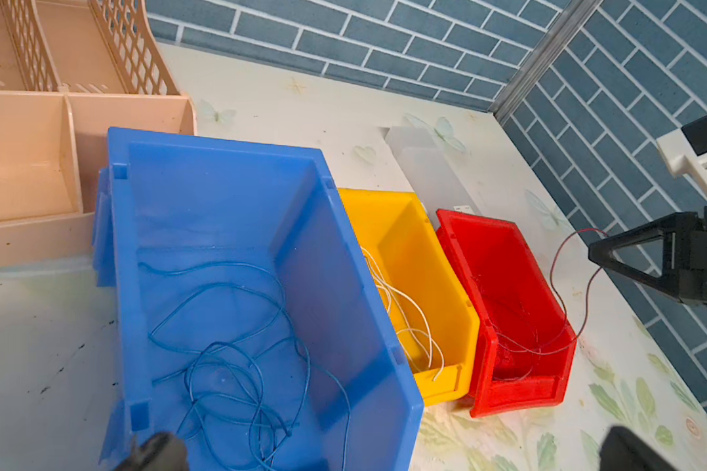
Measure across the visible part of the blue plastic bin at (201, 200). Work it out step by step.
Actual span ~ 14.8 cm
Edge pixels: (120, 342), (391, 328)
Span in pixels = sqrt((391 - 120)**2 + (342 - 328)**2) = 271 px
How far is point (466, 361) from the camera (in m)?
0.378
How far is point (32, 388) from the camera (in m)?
0.267
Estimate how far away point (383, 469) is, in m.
0.269
